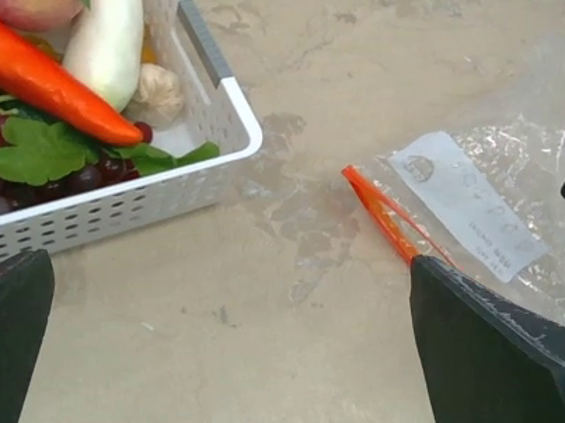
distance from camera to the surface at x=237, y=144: 0.422 m
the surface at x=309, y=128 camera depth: 0.532 m
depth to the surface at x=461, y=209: 0.536 m
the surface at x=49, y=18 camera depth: 0.391 m
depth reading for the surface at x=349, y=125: 0.546 m
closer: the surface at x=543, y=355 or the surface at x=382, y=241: The surface at x=543, y=355
